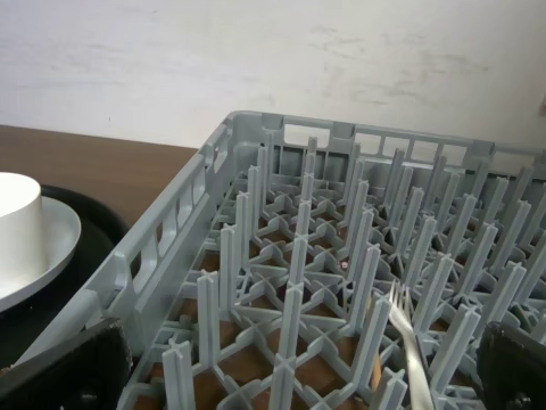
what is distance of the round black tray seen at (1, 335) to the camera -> around 27.3cm
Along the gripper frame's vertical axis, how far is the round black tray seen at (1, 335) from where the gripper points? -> down 13.1cm
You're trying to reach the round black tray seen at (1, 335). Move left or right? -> left
